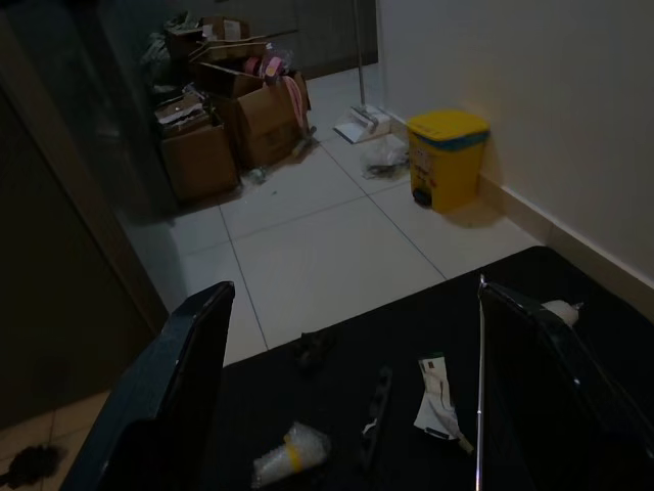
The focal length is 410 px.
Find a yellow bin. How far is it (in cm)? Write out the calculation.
Pixel: (447, 158)
Endpoints: (410, 164), (483, 158)
Apparent span = sqrt((483 - 410)^2 + (164 - 158)^2) = 73 px
True span ≈ 23.6 cm
Distance = focal length * true span / apparent span = 410 * 23.6 / 73 = 132.5 cm
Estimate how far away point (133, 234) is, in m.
0.83
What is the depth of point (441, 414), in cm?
82.4
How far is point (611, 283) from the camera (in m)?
1.02
